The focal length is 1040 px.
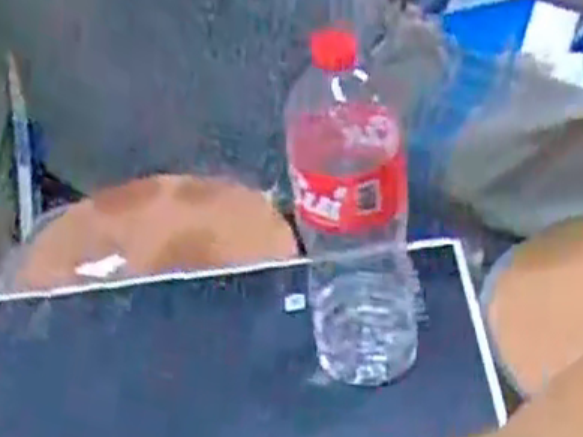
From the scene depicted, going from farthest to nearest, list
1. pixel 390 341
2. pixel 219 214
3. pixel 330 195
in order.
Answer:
pixel 219 214 > pixel 390 341 > pixel 330 195

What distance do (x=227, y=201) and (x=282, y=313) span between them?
551mm

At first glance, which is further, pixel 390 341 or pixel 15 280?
pixel 15 280

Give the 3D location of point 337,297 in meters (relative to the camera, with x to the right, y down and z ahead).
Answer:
(0.042, 0.070, 0.931)

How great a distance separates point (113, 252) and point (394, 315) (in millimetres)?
750

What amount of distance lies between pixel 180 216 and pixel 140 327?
0.549 meters

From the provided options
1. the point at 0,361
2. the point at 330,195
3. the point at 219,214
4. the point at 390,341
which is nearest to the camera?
the point at 330,195

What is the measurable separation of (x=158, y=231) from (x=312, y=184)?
87.3cm

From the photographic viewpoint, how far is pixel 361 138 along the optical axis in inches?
31.93

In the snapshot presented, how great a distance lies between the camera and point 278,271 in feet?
3.361

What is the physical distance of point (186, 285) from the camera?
3.402 feet

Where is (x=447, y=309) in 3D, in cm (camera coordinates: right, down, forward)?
(14.6, 8.5, 97.3)

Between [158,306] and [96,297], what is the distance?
0.199 ft

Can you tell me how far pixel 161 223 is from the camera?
62.89 inches

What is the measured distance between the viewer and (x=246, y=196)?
1537 millimetres

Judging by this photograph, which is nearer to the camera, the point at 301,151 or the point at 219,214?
the point at 301,151

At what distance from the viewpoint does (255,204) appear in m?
1.555

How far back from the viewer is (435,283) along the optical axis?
3.191ft

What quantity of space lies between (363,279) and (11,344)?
13.94 inches

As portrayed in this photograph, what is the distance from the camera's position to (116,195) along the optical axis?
1552 mm

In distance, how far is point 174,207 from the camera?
5.162ft

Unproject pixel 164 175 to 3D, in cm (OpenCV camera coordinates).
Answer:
(-18.7, -6.3, 154.6)
